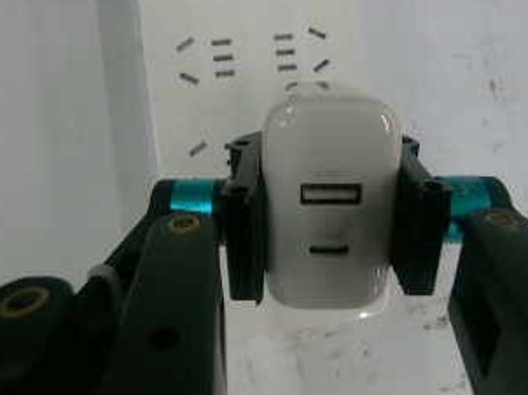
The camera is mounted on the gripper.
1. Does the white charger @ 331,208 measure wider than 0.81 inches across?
Yep
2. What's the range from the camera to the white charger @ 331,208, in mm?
94 millimeters
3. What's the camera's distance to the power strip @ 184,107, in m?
0.15 meters
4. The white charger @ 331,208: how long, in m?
0.06 meters
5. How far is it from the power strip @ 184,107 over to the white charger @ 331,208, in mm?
85 millimeters
